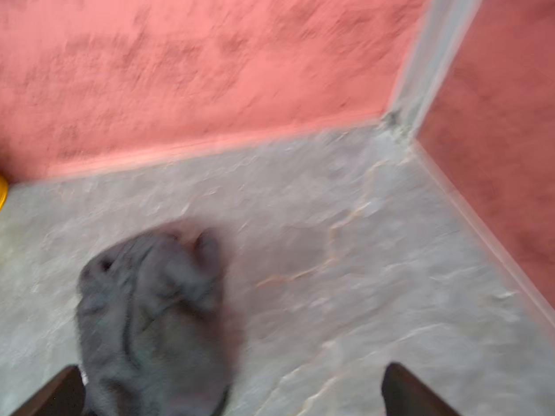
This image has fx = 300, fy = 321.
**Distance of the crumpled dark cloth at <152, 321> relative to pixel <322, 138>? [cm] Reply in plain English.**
Estimated: 31.3 cm.

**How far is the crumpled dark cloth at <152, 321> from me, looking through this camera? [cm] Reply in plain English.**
The crumpled dark cloth at <152, 321> sits about 22.5 cm away.

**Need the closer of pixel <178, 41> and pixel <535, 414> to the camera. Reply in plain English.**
Pixel <535, 414> sits closer.

